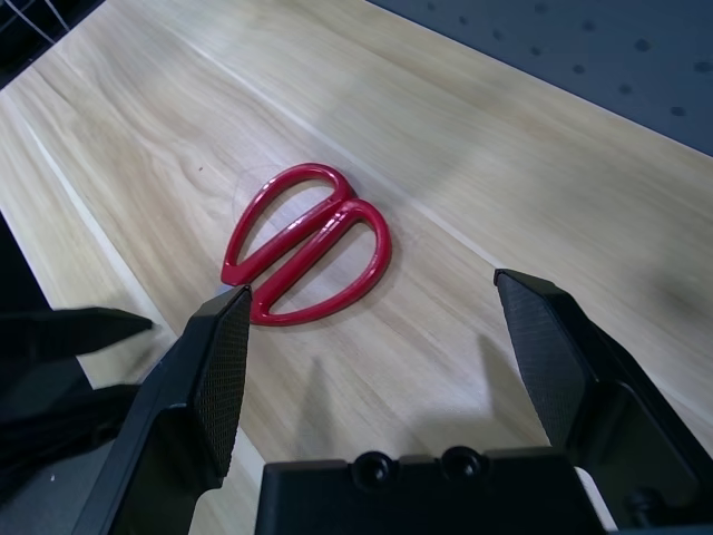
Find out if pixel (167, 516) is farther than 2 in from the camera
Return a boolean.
True
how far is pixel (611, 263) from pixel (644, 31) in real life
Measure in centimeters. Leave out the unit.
8.9
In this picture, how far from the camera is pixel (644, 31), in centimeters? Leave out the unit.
16.5
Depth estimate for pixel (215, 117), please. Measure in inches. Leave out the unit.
10.9
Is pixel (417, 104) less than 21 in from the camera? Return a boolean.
True
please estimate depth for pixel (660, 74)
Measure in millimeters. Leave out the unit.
173
